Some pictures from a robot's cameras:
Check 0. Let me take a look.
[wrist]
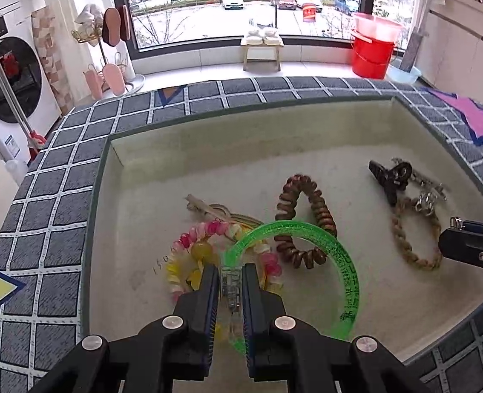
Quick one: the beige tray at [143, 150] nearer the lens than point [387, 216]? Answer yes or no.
no
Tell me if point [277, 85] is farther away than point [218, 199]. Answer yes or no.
yes
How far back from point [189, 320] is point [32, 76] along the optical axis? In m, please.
0.950 meters
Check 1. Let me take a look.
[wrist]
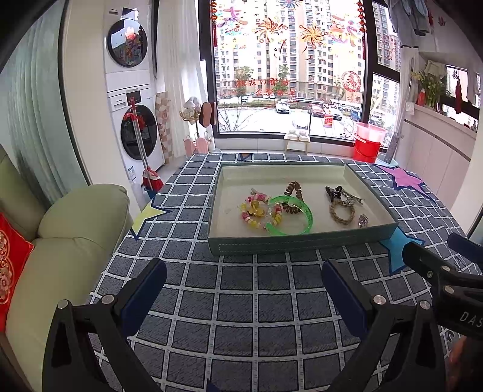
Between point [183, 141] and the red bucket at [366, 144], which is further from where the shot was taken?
point [183, 141]
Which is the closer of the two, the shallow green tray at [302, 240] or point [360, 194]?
the shallow green tray at [302, 240]
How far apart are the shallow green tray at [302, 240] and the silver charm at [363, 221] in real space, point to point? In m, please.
0.135 meters
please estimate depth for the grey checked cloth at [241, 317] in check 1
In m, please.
0.168 meters
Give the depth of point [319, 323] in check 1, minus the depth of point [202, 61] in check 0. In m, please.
-1.548 meters
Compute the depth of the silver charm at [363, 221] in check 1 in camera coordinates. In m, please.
0.263 meters
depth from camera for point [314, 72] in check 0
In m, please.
1.605 meters
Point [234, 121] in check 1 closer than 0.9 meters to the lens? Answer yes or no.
no
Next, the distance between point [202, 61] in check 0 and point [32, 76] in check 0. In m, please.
1.172 meters
